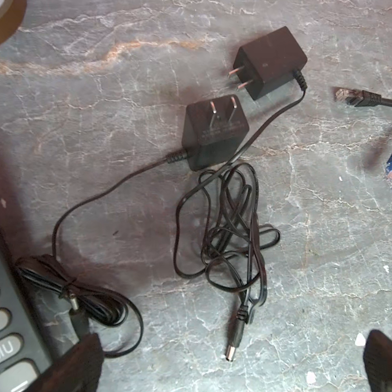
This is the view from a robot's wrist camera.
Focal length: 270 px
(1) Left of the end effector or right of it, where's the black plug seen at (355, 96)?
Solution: right
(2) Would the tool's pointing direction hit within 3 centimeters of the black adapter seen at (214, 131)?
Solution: no
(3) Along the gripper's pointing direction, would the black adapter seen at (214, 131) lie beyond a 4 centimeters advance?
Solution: yes
